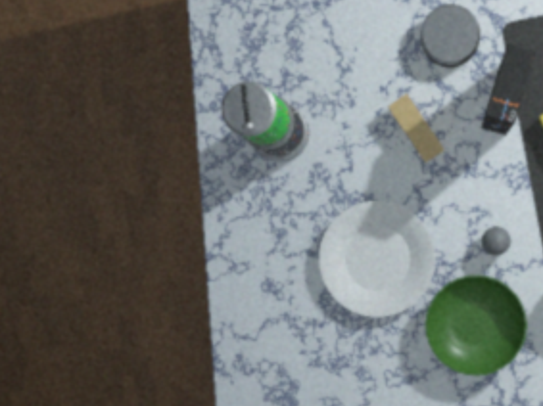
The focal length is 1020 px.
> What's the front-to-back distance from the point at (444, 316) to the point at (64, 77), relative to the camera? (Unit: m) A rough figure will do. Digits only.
0.9
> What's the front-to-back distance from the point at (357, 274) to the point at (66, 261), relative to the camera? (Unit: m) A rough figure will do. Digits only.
0.9
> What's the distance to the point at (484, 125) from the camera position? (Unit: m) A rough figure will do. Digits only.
1.4
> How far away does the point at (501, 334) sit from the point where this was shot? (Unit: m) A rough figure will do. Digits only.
1.4
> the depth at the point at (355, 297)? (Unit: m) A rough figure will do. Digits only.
1.5
